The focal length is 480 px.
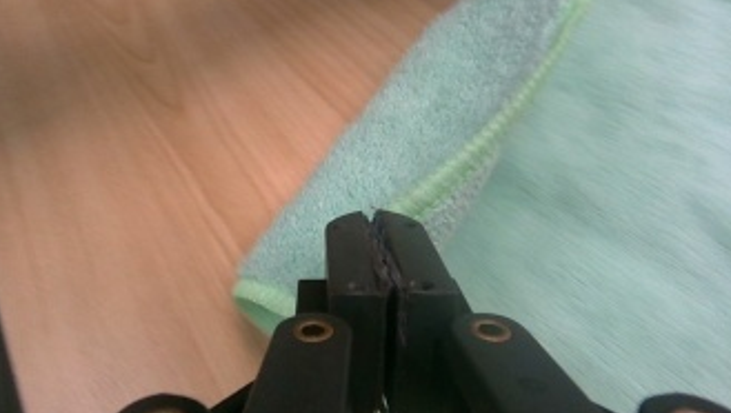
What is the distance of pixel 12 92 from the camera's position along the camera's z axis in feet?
0.761

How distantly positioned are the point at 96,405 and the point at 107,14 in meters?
0.211

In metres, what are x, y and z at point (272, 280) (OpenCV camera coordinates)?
(-0.031, 0.025, 0.159)

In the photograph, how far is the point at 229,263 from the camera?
0.574 feet

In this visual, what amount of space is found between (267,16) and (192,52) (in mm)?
43

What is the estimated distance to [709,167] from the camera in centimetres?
18.6

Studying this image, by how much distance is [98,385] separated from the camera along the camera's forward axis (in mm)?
154

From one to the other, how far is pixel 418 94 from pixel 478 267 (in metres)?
0.074

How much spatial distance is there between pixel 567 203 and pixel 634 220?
0.022 m

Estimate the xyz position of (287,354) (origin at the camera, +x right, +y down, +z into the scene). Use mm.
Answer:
(-11, 20, 65)

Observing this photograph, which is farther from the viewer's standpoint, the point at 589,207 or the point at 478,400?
the point at 589,207

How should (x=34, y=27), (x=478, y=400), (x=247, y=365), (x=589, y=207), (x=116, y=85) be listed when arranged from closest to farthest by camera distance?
(x=478, y=400), (x=247, y=365), (x=589, y=207), (x=116, y=85), (x=34, y=27)

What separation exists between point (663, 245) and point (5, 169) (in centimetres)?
26.7

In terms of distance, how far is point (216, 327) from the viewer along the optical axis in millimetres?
162

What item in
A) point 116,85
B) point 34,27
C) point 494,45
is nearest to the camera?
point 494,45

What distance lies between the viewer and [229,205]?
0.188 meters

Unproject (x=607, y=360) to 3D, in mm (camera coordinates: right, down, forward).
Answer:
(74, 47, 151)

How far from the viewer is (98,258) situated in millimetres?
179

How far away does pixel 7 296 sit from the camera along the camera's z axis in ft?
0.566

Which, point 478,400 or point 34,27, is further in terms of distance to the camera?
point 34,27

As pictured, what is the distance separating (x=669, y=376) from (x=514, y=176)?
0.081m

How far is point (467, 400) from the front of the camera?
0.064 metres

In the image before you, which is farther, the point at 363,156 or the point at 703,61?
the point at 703,61
